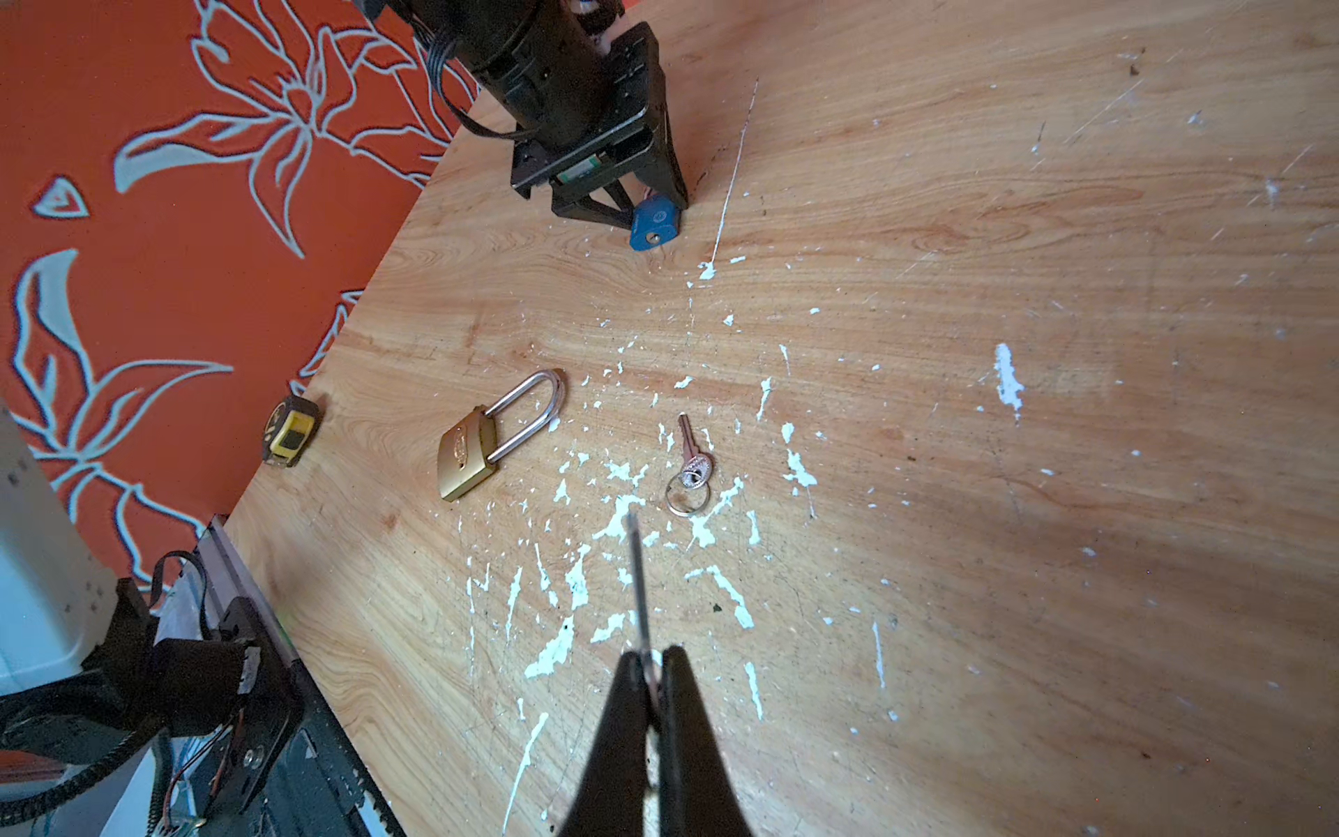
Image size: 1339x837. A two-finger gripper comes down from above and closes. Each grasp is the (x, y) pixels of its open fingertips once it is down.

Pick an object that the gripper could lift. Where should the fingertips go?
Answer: [[500, 393], [508, 470]]

